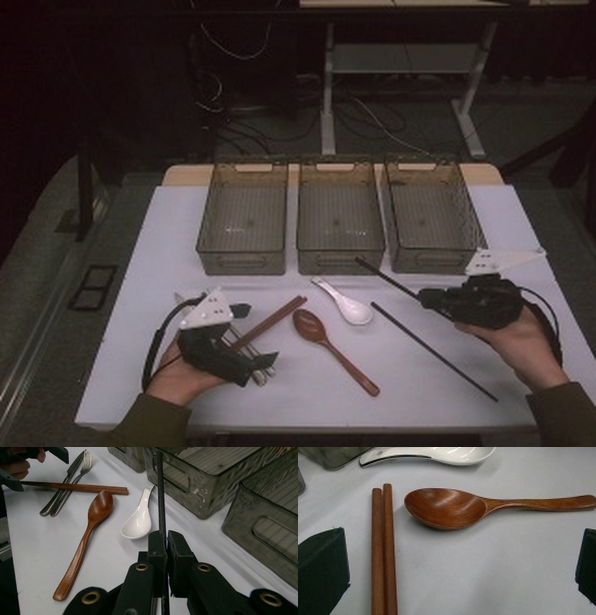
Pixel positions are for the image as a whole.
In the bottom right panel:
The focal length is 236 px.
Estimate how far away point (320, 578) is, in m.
0.07
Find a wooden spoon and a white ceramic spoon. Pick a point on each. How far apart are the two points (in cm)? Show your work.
Wooden spoon: at (450, 507), depth ~ 18.5 cm
White ceramic spoon: at (444, 450), depth ~ 24.0 cm
Gap across the image ~ 6.1 cm
Depth gap = 24.0 - 18.5 = 5.5 cm
Distance = sqrt(gap across the image**2 + depth gap**2) = sqrt(6.1**2 + 5.5**2) = 8.2 cm
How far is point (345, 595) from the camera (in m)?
0.14
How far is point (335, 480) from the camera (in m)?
0.21
